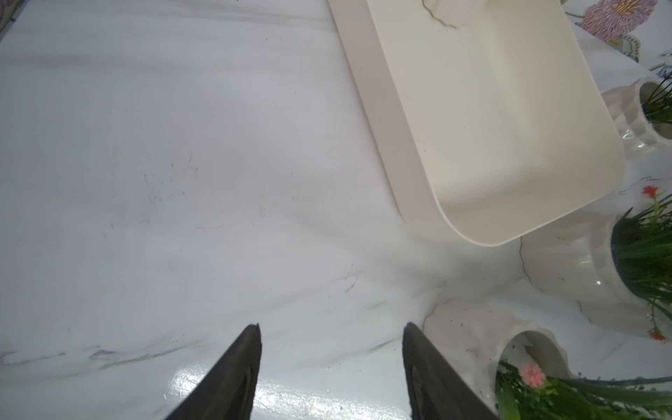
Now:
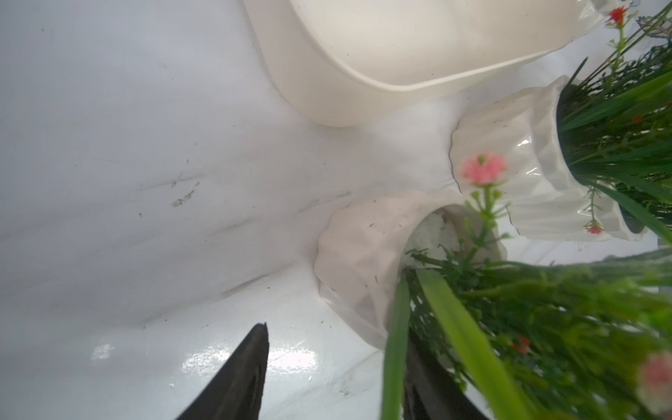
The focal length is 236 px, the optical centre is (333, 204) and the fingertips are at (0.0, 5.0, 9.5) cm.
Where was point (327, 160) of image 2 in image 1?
[430, 261]
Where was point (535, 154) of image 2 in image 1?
[595, 271]
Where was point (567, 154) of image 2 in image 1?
[623, 276]
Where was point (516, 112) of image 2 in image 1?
[577, 234]
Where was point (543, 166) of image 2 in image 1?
[603, 280]
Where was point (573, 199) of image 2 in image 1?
[638, 304]
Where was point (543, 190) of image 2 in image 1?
[605, 296]
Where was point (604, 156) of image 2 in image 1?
[655, 284]
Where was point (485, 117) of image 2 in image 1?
[550, 232]
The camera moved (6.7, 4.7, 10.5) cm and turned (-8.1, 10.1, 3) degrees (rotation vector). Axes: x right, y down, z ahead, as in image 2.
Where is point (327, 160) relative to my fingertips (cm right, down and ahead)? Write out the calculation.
Same point in image 1: (430, 261)
Lens distortion: small, but non-square pixels can throw off triangulation
Depth: about 17.7 cm
Right of the camera: about -0.4 cm
Down from the camera: about -3.1 cm
From the fingertips = (right, down, depth) - fingertips = (-0.4, -3.1, 17.7) - (0.0, 5.0, 9.5) = (-0.4, -8.1, 8.2) cm
Between the fingers? no
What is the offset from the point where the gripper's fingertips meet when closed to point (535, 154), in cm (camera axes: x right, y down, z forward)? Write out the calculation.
Same point in image 1: (595, 271)
Lens distortion: small, but non-square pixels can throw off triangulation
Depth: about 17.1 cm
Right of the camera: about 14.7 cm
Down from the camera: about -3.4 cm
From the fingertips = (right, down, depth) - fingertips = (14.7, -3.4, 17.1) - (0.0, 5.0, 9.5) = (14.7, -8.4, 7.6) cm
Between the fingers? no
